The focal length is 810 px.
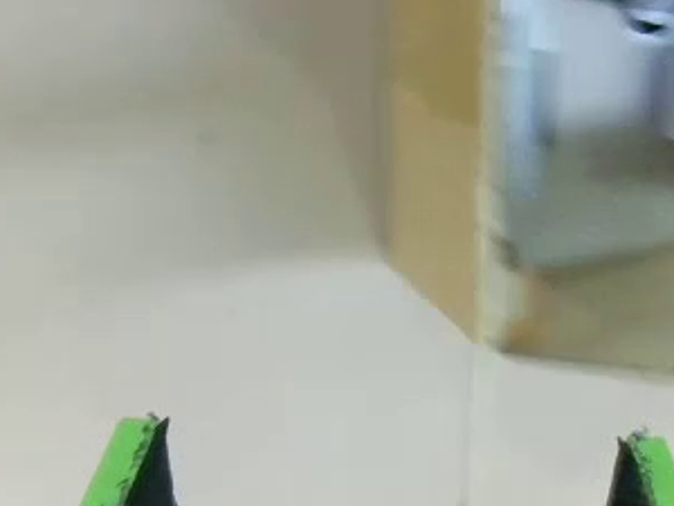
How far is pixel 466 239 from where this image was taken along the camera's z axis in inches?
12.88

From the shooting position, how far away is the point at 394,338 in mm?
448

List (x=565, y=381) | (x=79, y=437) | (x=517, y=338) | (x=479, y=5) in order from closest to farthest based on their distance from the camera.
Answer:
1. (x=479, y=5)
2. (x=517, y=338)
3. (x=79, y=437)
4. (x=565, y=381)

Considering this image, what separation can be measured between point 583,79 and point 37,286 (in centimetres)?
30.0

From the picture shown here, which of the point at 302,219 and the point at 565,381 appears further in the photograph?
the point at 565,381

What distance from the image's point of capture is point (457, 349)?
0.47 meters

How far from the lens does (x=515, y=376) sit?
1.613 feet

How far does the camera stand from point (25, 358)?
1.234 feet

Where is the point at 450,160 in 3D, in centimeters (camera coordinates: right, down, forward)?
(4.7, -3.8, 33.2)

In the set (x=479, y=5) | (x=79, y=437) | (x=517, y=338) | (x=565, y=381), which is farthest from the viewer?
(x=565, y=381)

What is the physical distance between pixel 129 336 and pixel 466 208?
17.9 centimetres

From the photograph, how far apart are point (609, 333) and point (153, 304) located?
0.21 meters

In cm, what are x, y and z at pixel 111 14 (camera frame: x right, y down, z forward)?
(-9.7, -10.3, 33.2)

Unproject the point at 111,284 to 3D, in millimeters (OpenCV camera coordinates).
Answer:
(-108, 15, 378)

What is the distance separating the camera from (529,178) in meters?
0.43

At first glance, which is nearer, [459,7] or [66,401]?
[459,7]

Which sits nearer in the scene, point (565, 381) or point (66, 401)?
point (66, 401)

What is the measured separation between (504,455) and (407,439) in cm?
7.9

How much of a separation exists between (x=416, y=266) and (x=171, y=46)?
15.5 cm

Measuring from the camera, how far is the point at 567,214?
1.454 ft

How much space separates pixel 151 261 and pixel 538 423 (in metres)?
0.28

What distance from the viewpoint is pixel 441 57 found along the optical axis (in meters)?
0.33

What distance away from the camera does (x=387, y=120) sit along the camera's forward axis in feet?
1.30
